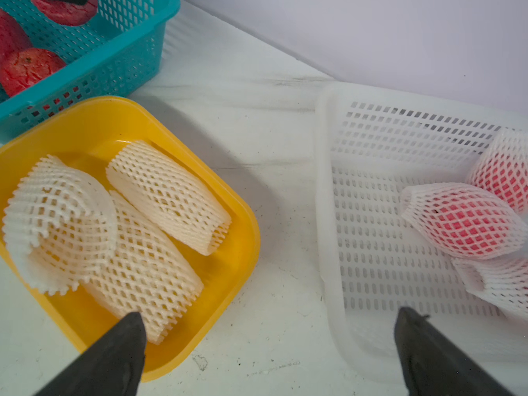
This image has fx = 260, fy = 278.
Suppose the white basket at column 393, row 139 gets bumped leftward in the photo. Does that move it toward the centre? yes
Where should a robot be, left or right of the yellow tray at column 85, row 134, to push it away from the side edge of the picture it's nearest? left
